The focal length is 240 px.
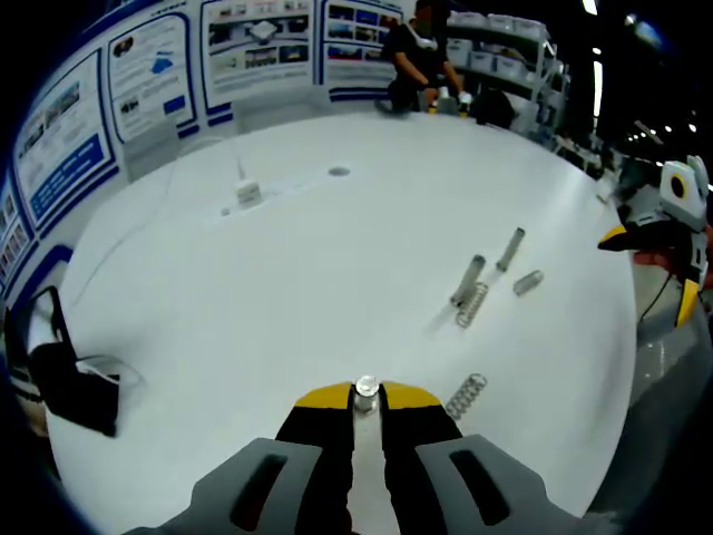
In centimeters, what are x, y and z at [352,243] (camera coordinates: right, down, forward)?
(-0.9, -3.4, 26.9)

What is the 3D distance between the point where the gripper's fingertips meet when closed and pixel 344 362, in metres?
0.062

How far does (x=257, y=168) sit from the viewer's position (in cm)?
42.5

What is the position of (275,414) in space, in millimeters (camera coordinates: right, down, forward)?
(-62, 102, 142)

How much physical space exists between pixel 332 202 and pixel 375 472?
321 mm

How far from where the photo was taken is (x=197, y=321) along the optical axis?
0.618 feet

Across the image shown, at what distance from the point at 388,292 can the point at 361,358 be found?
71mm

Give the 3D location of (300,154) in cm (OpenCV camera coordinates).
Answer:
(-13.7, -27.0, 47.7)

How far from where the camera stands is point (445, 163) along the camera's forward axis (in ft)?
1.570

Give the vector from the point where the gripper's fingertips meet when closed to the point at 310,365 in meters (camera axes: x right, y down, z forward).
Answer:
(-0.043, 0.013, 0.056)

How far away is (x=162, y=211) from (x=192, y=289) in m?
0.273

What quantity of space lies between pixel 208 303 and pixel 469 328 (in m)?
0.254

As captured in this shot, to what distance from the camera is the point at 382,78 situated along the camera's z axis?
1851 millimetres

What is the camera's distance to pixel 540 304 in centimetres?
21.4

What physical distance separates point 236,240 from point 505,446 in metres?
0.355

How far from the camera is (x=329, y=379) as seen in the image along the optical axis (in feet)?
0.540

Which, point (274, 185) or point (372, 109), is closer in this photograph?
point (274, 185)

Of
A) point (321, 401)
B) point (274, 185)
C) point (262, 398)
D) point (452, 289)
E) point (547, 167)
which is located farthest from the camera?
point (547, 167)

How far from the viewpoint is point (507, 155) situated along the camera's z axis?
644mm

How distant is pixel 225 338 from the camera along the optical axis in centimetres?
18.0

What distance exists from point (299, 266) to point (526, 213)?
40.6cm

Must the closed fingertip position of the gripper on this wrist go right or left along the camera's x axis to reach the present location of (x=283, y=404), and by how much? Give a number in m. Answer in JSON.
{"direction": "left", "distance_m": 0.060}

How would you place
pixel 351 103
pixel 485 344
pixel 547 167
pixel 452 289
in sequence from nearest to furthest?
pixel 485 344 < pixel 452 289 < pixel 547 167 < pixel 351 103

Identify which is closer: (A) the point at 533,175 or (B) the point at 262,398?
(B) the point at 262,398

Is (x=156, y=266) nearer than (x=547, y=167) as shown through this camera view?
Yes

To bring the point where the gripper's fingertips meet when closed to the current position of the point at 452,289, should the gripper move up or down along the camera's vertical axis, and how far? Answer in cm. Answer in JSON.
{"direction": "up", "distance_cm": 4.2}

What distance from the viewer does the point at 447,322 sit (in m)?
0.201
